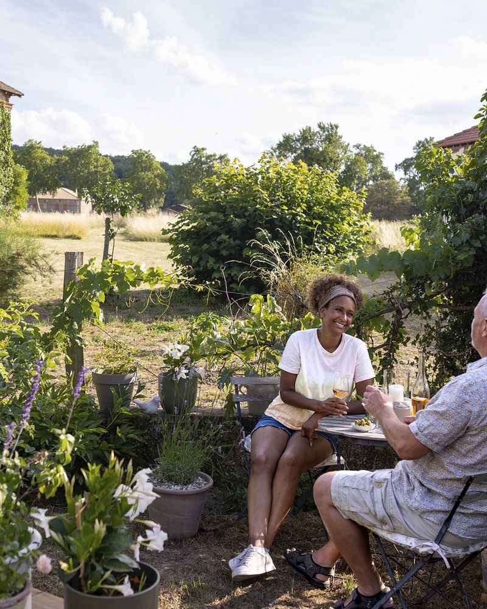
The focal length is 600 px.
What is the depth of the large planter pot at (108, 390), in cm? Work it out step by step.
Edge pixels: (92, 379), (136, 379)
Physical span ≈ 27.8 cm
Span in the image = 136 - 92 = 44 px
Distance = focal length × physical span / span in the image = 600 × 27.8 / 44 = 379.1 cm
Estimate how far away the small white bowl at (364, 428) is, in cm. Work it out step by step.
Edge pixels: (351, 425), (374, 427)
Physical span ≈ 9.7 cm
Span in the image = √((374 - 351)² + (427 - 425)²) = 23 px
Distance = focal length × physical span / span in the image = 600 × 9.7 / 23 = 253.0 cm
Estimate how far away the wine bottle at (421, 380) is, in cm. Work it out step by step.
Edge pixels: (421, 352), (421, 410)
Physical span ≈ 25.8 cm
Span in the image = 410 - 352 = 58 px
Distance = focal length × physical span / span in the image = 600 × 25.8 / 58 = 266.9 cm
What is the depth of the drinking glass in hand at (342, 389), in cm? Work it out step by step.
Edge pixels: (341, 376), (341, 398)
Physical span ≈ 11.0 cm
Span in the image = 398 - 376 = 22 px
Distance = focal length × physical span / span in the image = 600 × 11.0 / 22 = 300.0 cm
